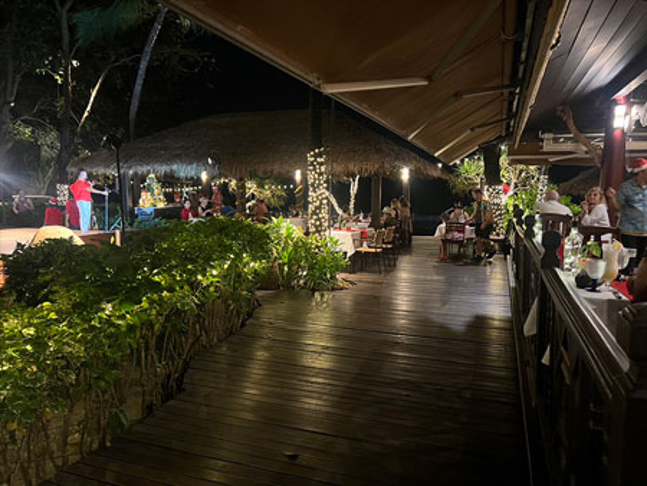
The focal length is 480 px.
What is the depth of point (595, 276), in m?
2.41
